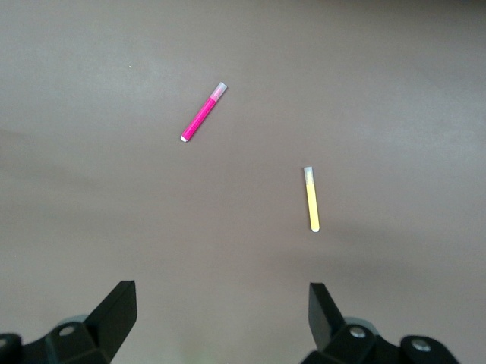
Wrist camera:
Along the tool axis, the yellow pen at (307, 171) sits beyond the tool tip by 16.5 in.
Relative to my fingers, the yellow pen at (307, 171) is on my right.
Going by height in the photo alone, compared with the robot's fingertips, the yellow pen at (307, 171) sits higher.
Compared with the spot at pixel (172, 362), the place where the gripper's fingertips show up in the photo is higher.
